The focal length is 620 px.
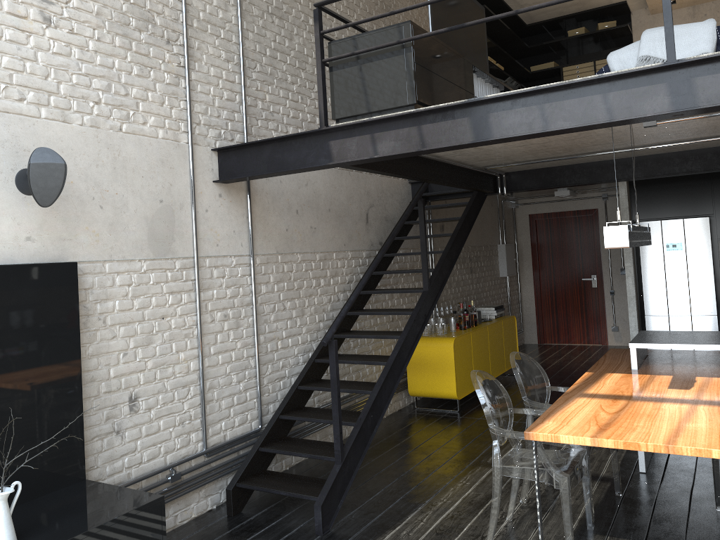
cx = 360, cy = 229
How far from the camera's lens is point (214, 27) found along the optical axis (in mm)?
4627

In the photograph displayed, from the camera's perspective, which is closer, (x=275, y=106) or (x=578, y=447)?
(x=578, y=447)

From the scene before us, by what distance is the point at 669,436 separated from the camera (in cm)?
292

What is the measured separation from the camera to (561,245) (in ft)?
34.3

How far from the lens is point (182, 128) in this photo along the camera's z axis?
4268 mm

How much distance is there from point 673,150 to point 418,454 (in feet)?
11.8

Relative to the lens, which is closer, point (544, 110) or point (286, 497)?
point (544, 110)

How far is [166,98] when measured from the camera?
4.16 m

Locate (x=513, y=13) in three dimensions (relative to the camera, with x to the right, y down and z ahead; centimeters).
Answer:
(84, -118, 339)

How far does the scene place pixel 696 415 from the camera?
3228 millimetres

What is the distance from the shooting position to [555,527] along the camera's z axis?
12.0ft

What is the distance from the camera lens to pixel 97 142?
3670 millimetres

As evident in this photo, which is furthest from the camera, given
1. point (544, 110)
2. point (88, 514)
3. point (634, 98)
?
point (544, 110)

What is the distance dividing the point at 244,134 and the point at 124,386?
204 cm

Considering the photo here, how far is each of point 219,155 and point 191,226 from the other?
1.96 feet

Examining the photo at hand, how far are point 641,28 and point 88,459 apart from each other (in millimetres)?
9787

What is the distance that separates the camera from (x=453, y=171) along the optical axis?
5.70 meters

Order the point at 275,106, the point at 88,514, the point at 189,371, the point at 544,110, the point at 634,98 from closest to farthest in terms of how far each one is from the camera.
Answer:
the point at 88,514 < the point at 634,98 < the point at 544,110 < the point at 189,371 < the point at 275,106

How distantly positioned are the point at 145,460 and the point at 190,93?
2.42 metres

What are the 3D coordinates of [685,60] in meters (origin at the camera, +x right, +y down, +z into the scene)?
(1.54, -0.80, 2.94)

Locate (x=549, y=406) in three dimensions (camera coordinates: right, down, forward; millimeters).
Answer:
(1174, 1094, 3855)

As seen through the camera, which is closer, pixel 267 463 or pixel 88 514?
pixel 88 514

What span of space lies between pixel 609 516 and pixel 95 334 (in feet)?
10.6
